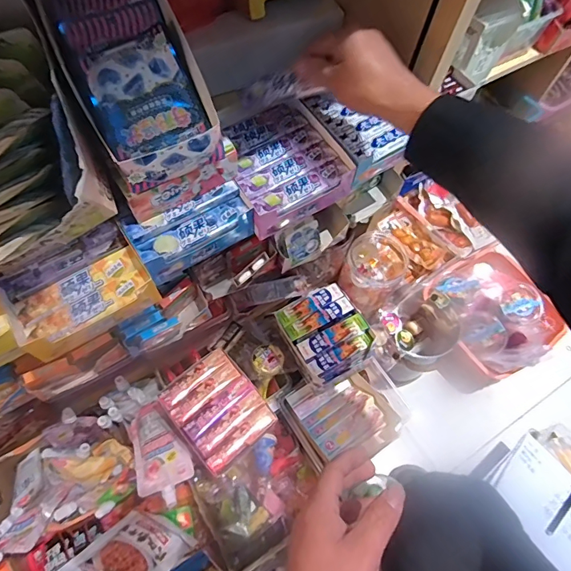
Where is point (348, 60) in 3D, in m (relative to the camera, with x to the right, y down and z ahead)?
(0.058, -0.209, 0.395)

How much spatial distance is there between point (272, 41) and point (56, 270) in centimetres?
38.1

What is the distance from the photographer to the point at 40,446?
75.4cm

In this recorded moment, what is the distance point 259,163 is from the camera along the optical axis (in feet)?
1.64

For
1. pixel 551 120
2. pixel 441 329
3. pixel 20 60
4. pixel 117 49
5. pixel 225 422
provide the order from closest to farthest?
pixel 20 60
pixel 117 49
pixel 225 422
pixel 441 329
pixel 551 120

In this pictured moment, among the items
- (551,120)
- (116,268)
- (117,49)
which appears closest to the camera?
(117,49)

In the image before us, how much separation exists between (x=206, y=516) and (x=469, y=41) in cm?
89.3

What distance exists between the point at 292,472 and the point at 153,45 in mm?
687

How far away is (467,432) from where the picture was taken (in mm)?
929

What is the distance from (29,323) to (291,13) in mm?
490

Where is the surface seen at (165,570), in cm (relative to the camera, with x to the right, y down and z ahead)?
(-17.6, 41.7, 64.2)

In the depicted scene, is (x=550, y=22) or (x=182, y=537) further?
(x=550, y=22)

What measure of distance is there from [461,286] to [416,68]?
1.642ft

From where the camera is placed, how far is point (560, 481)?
2.586ft

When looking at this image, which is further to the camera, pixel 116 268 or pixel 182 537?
pixel 182 537

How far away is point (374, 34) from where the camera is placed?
40.7 cm

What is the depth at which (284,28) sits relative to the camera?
541 millimetres

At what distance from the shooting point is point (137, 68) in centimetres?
39.3

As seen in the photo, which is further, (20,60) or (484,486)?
(484,486)

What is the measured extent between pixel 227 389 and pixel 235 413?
40mm

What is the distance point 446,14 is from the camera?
0.46m

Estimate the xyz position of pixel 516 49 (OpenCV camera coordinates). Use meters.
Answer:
(0.453, -0.463, 0.840)

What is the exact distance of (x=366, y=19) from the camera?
21.85 inches
